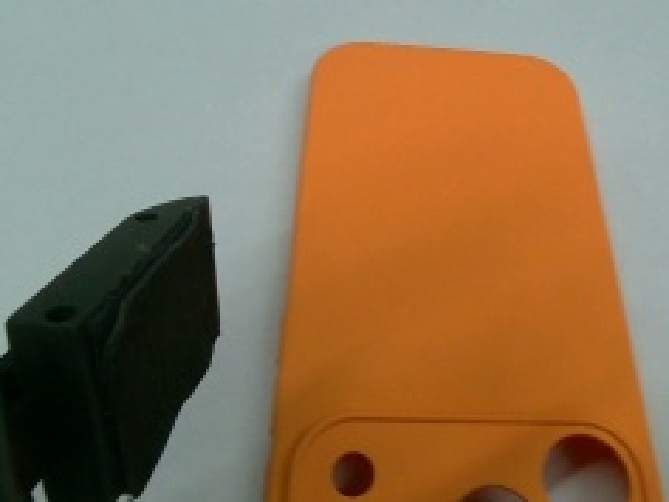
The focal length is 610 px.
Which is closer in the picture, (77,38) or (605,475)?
(605,475)

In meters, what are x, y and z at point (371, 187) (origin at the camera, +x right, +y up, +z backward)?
(0.009, 0.015, -0.146)

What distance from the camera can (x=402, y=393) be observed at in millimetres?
122

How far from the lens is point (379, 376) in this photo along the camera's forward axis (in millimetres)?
124

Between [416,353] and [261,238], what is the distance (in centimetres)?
5.0

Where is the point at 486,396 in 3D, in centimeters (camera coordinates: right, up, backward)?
(3.1, -2.9, -12.1)

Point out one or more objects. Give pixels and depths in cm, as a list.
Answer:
- orange case [455, 320]: 13.0 cm

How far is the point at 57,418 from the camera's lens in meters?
0.073

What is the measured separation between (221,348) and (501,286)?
0.063 m

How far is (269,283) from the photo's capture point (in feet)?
0.482

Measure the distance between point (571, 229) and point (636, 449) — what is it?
0.052 m

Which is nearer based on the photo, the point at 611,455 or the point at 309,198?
the point at 611,455

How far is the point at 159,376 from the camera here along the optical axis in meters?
0.084

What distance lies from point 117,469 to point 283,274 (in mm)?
76

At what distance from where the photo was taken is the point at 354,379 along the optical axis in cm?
12.4

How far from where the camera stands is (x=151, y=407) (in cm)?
8.1

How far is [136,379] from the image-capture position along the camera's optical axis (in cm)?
7.8

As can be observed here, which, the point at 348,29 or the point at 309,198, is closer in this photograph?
the point at 309,198
